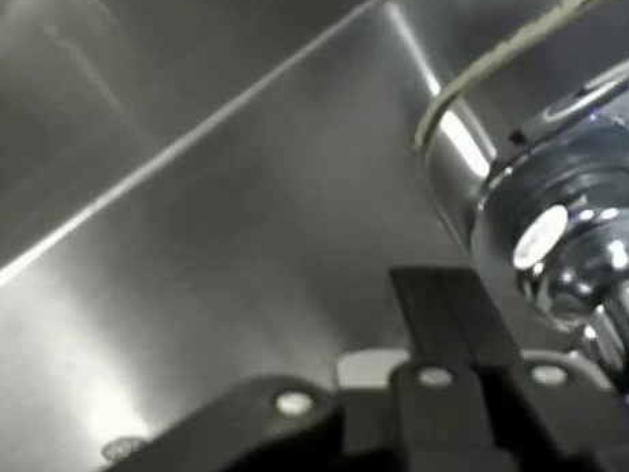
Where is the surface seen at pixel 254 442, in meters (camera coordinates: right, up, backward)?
(-0.007, -0.023, -0.112)

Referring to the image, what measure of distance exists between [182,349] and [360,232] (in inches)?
1.93

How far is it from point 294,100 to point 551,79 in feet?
0.16

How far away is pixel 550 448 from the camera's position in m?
0.11

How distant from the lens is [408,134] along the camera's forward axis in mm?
196

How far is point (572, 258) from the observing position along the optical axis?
17.2cm

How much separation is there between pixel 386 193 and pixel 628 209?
0.05 meters

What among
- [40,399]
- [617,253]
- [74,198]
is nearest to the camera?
[617,253]

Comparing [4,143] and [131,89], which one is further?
[4,143]

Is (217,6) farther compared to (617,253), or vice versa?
(217,6)

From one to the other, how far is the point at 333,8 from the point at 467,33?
0.03 meters

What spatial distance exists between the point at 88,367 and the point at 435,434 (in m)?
0.13

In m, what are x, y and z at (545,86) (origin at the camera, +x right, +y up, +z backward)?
(0.042, 0.028, -0.188)

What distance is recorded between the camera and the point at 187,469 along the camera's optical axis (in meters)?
0.11

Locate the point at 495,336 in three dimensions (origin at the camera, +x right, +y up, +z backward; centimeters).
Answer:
(2.6, -1.4, -14.5)

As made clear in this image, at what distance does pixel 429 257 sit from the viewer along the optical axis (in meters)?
0.22

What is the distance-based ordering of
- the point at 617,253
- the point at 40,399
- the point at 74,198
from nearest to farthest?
the point at 617,253 < the point at 74,198 < the point at 40,399

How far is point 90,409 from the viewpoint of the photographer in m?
0.23

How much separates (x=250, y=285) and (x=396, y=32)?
0.06 metres

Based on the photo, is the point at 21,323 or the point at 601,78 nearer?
the point at 601,78

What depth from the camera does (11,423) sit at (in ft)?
0.75

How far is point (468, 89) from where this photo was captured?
18.8 centimetres

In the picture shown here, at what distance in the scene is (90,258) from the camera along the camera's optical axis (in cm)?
20.2
